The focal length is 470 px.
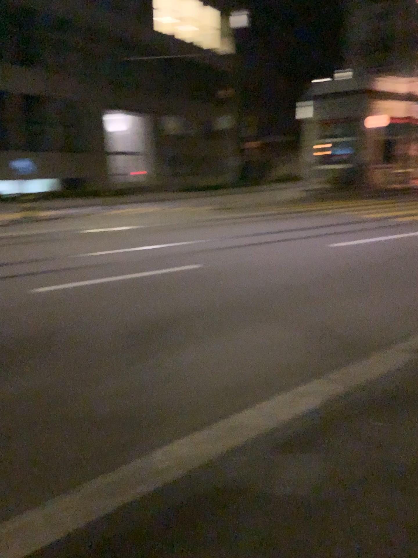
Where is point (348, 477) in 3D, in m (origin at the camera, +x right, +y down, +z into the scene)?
(0.72, 1.05, 2.40)

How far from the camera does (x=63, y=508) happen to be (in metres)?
2.30

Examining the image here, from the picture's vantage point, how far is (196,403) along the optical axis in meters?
3.45

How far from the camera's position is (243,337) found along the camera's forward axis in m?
4.66

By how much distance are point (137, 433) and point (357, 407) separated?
1454 mm

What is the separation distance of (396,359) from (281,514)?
201cm

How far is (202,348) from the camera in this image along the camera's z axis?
4477mm

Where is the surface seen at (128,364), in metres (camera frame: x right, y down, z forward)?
(-0.71, 0.81, 4.16)

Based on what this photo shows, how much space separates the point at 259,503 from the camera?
7.38 ft

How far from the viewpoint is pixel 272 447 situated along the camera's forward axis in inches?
107

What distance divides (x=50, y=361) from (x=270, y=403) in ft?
6.75

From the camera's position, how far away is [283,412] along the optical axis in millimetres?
3102

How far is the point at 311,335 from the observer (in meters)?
4.62

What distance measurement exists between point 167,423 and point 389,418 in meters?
1.44

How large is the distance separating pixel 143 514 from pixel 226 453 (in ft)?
2.07

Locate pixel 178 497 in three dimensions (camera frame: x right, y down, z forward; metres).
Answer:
(-0.15, 1.11, 2.31)

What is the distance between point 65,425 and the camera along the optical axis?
3.17 metres
